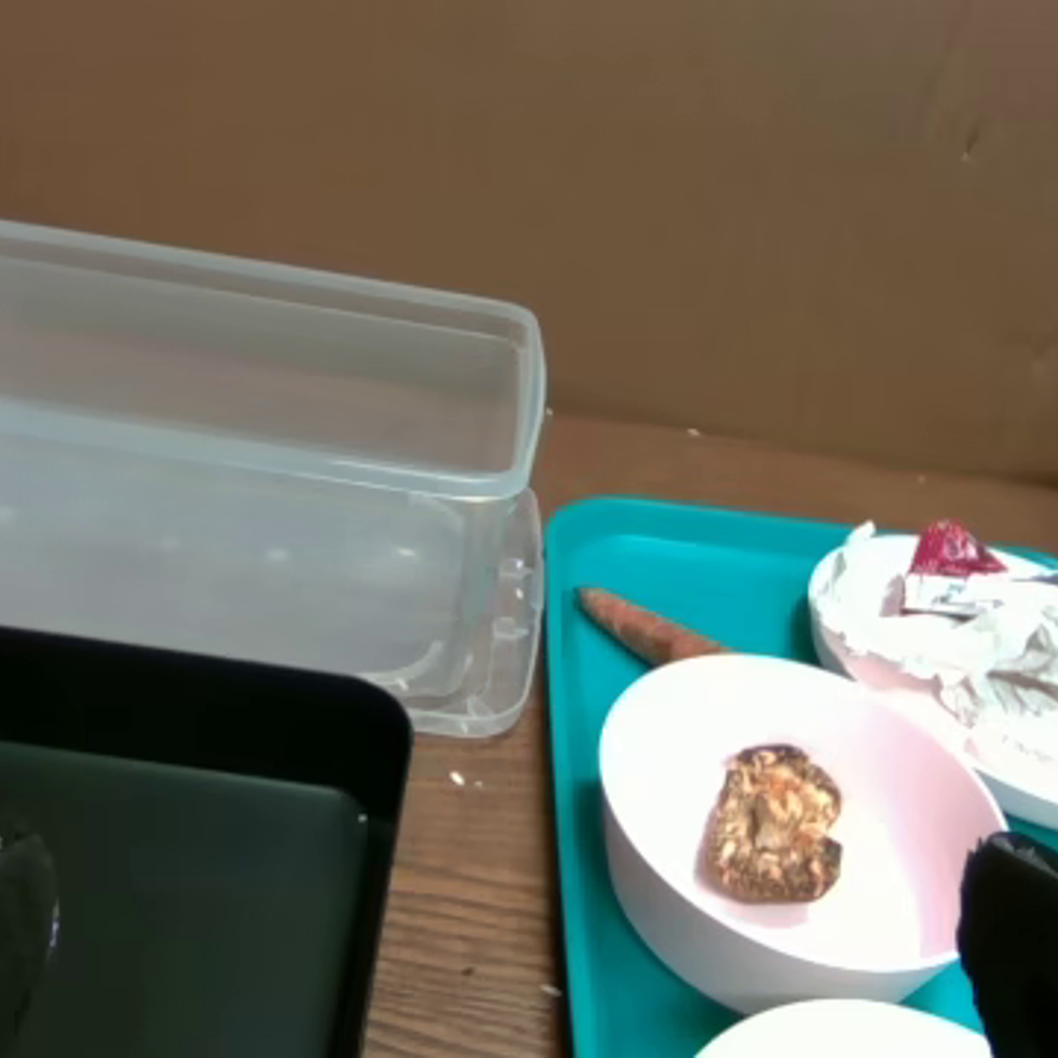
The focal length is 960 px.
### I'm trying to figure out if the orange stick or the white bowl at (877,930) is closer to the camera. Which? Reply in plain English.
Comparing the orange stick and the white bowl at (877,930), the smaller distance from the camera belongs to the white bowl.

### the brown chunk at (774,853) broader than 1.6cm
Yes.

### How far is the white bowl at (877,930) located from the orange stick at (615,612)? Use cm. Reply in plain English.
In the real scene, the white bowl at (877,930) and the orange stick at (615,612) are separated by 15.8cm, point to point.

